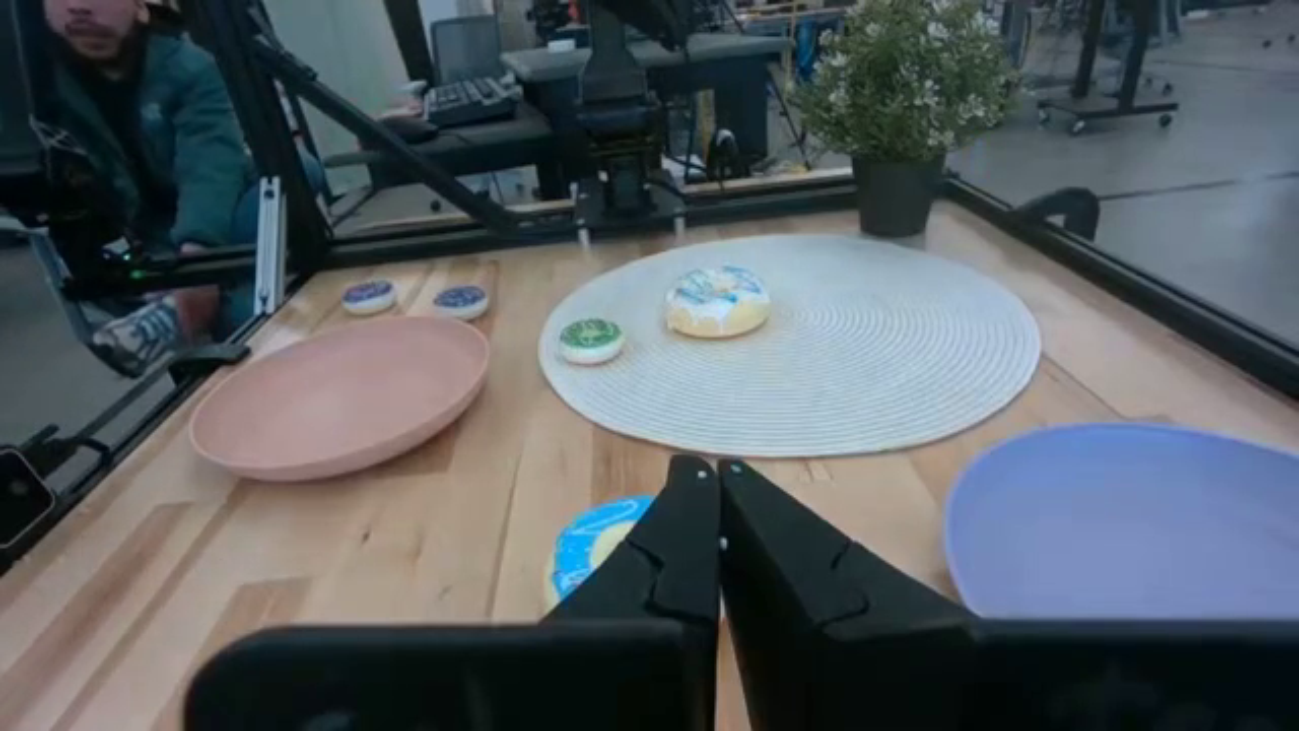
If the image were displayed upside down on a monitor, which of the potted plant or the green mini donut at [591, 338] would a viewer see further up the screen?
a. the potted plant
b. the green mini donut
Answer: b.
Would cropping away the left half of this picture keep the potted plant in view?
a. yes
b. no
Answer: a.
